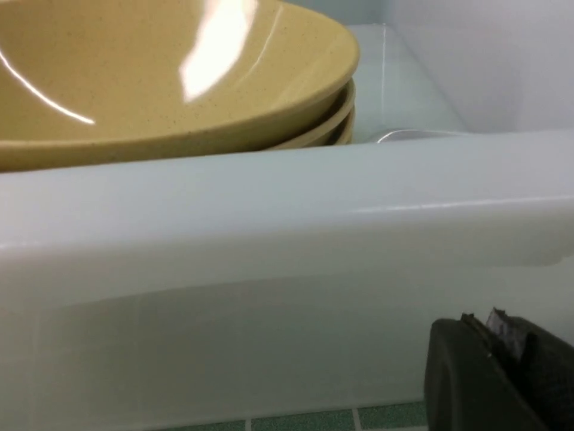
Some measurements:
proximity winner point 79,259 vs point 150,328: Point 79,259.
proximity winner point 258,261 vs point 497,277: Point 258,261.
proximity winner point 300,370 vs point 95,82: Point 300,370.
